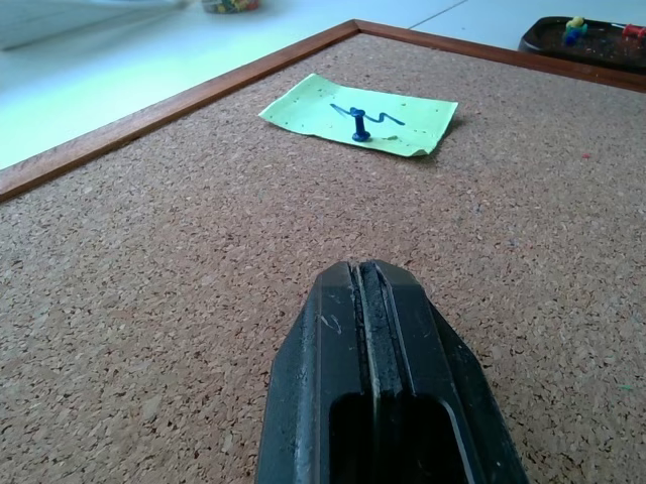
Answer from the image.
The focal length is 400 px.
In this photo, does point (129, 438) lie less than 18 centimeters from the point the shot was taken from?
Yes
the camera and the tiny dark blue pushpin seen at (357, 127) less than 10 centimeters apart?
No
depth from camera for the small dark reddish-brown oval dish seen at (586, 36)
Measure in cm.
28.1 centimeters.
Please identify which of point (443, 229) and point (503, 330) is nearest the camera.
I'd say point (503, 330).
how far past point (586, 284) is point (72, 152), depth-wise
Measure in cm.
Close to 5.2 centimeters.
